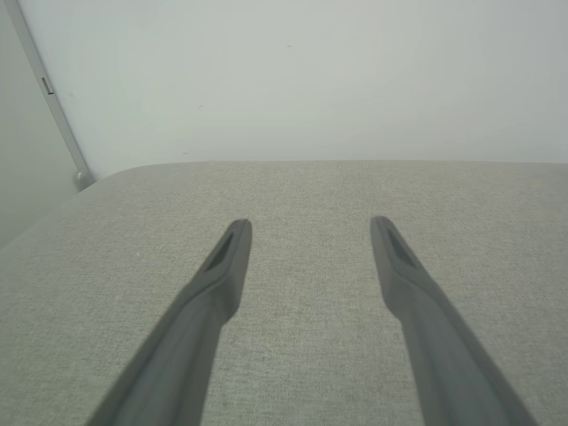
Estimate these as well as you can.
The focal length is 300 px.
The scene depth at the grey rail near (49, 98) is 75.2 cm.
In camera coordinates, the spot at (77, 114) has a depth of 78.7 cm.
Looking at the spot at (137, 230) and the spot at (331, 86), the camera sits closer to the spot at (137, 230).
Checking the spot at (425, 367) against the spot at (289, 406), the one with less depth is the spot at (425, 367).
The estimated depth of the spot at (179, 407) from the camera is 6.3 cm.
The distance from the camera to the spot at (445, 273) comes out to 24.9 cm.
